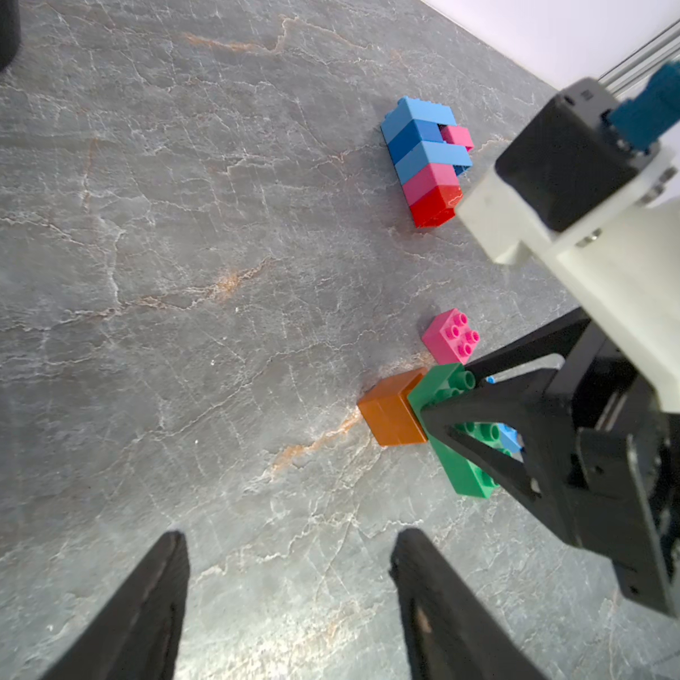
If the gripper's shell got scuffed by the orange square brick at pixel x=384, y=404, which side, right or left in the camera's view, would the scuff most likely be on?
right
In the camera view, which side of the orange square brick at pixel x=384, y=404, left or right, faces toward the gripper?
left
Compared with the spot now at the image centre, does the pink brick at pixel x=448, y=338 slip out of the picture later or earlier when the camera turns left?
earlier
